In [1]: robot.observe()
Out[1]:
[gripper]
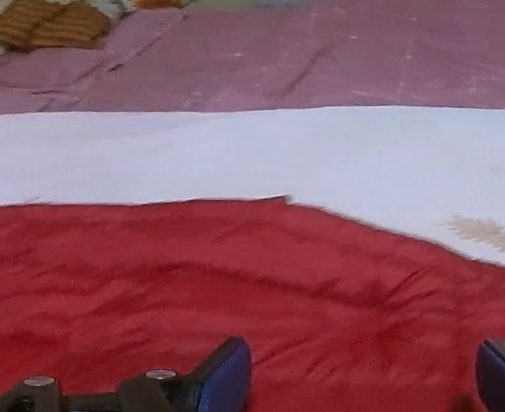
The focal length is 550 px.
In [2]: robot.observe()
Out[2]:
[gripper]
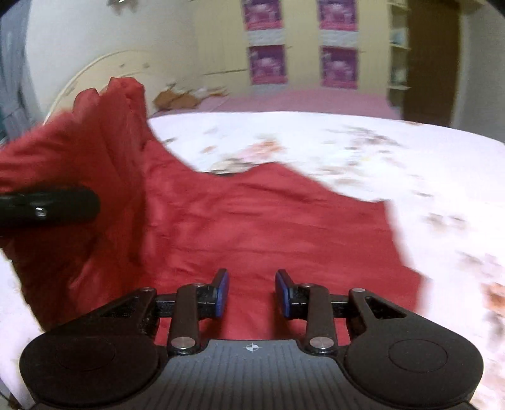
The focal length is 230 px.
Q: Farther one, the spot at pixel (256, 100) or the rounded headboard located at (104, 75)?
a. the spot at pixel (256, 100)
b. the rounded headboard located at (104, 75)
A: a
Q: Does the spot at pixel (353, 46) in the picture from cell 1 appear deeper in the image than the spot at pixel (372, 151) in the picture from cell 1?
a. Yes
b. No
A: a
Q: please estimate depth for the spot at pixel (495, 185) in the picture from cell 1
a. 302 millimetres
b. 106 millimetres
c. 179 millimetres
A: a
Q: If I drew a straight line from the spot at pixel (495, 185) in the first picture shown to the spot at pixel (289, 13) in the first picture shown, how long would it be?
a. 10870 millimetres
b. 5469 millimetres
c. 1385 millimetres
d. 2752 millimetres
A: c
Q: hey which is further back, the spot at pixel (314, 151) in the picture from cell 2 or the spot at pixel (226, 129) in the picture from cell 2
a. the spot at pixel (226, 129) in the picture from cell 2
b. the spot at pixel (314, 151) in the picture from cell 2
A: a
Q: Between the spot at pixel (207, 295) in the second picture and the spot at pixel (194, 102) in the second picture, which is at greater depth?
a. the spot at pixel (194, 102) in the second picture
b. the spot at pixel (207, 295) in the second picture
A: a
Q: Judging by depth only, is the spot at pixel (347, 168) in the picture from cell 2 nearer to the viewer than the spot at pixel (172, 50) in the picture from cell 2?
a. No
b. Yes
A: b
